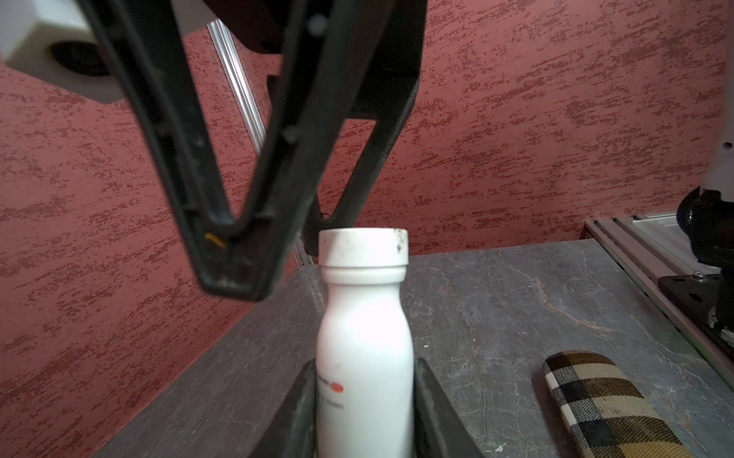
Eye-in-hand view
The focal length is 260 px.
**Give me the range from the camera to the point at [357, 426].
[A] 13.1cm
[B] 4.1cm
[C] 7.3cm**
[C] 7.3cm

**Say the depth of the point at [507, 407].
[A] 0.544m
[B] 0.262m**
[B] 0.262m

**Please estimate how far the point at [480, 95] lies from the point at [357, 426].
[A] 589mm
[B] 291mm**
[A] 589mm

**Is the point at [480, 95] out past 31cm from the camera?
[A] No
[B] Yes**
[B] Yes

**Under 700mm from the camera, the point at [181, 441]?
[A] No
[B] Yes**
[B] Yes

